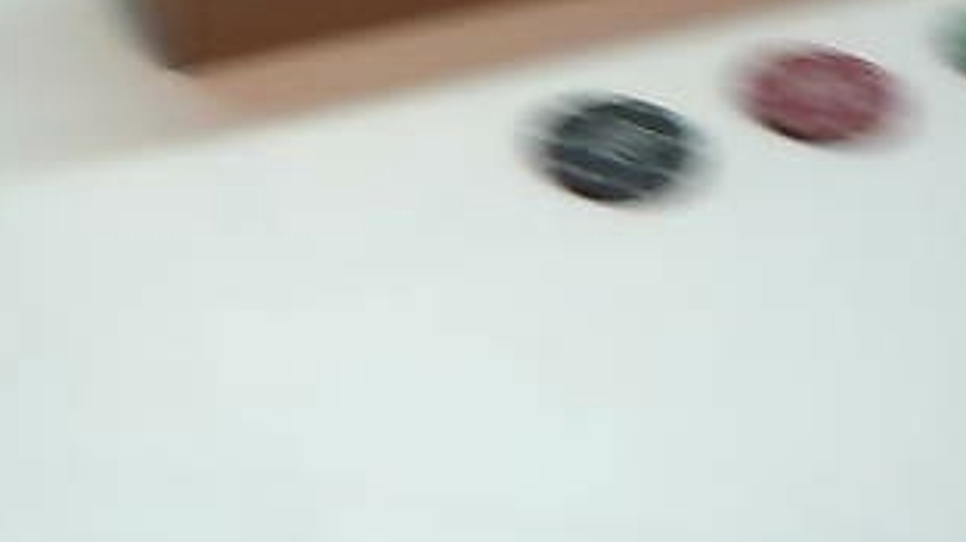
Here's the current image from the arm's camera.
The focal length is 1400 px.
1. What's the depth to the black chip near x=620, y=150?
1) 17.8cm
2) 108.2cm
3) 59.3cm
4) 32.5cm
4)
2. Does the black chip near x=620, y=150 stretch wider than 1.4cm?
1) No
2) Yes
2)
